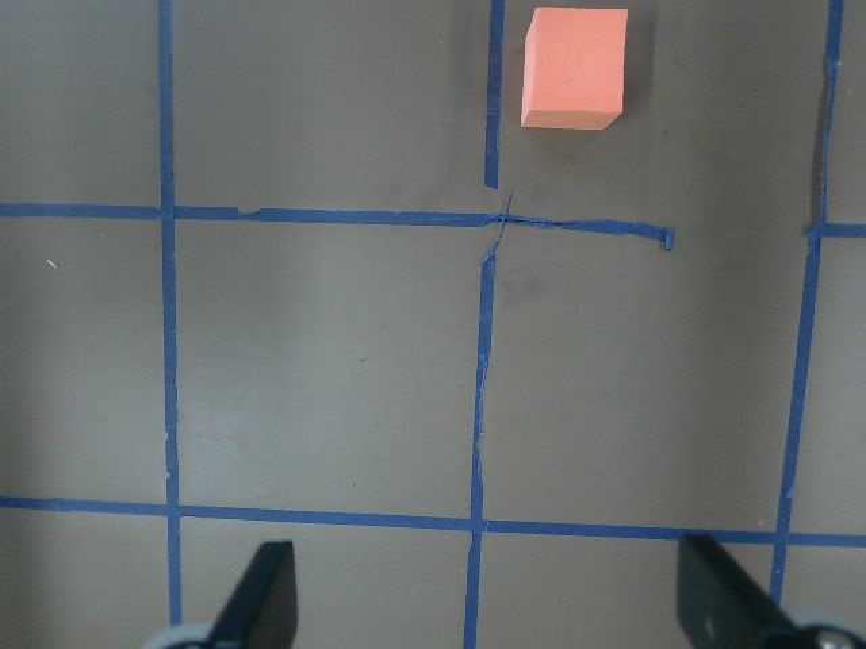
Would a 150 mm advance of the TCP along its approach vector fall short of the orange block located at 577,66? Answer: Yes.
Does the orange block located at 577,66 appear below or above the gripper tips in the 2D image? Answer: Above.
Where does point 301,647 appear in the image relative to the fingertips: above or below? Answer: Below.
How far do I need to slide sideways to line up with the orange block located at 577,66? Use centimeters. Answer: Right 7.6 cm.
